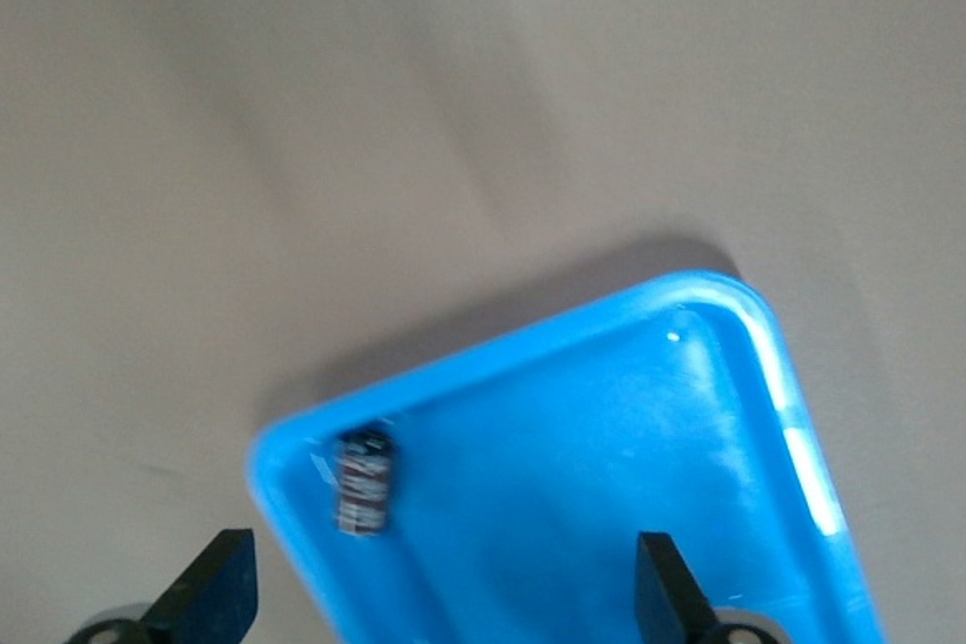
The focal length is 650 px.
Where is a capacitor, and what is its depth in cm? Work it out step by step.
Position in the image: (365, 458)
Opposite edges: (339, 480), (391, 482)
Span in pixels = √((391 - 339)² + (482 - 480)²) = 52 px
True span ≈ 2.5 cm
Distance from the camera = focal length · true span / span in pixels = 650 · 2.5 / 52 = 31.2 cm
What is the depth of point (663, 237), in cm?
29.2
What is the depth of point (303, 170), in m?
0.304
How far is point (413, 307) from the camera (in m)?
0.318
